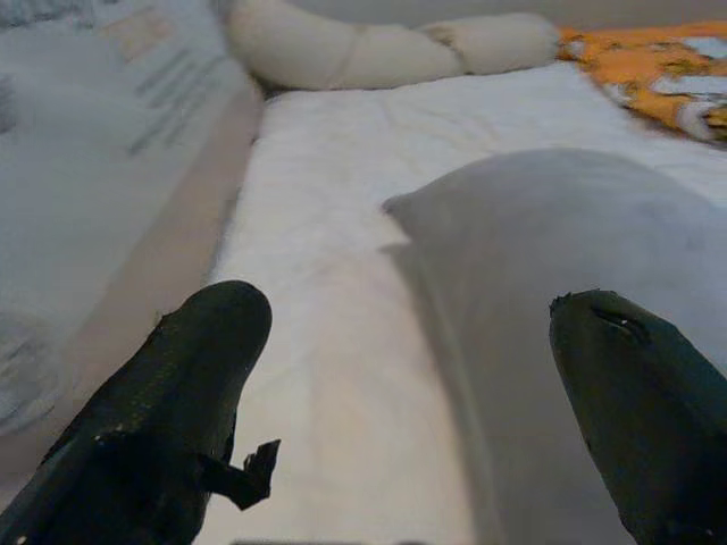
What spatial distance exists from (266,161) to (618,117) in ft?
1.936

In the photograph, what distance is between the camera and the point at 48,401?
28.0 centimetres

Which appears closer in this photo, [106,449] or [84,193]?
[106,449]

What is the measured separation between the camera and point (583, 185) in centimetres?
31.0

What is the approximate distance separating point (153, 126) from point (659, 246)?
483 mm

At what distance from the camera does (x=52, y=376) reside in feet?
0.946

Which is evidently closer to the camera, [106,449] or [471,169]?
[106,449]

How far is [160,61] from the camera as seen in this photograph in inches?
21.86

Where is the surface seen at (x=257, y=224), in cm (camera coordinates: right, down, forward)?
(-13.4, -6.3, 56.5)

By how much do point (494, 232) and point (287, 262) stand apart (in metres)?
0.256

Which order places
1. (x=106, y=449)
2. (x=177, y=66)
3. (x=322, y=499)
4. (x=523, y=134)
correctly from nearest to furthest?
(x=106, y=449) → (x=322, y=499) → (x=177, y=66) → (x=523, y=134)

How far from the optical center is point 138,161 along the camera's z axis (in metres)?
0.452

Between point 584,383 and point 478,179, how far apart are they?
0.294m

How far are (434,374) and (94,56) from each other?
427 mm

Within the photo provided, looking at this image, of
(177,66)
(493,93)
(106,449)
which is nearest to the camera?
(106,449)

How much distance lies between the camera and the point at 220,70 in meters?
0.745

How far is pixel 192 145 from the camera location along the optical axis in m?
0.570

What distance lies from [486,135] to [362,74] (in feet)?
1.123

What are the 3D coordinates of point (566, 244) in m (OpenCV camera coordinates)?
(0.115, -0.018, 0.269)

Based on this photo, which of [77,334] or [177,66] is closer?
[77,334]

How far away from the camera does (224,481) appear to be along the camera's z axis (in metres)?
0.073

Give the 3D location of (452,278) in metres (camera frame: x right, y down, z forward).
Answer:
(0.061, 0.002, 0.336)

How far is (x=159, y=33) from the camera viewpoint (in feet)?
1.882
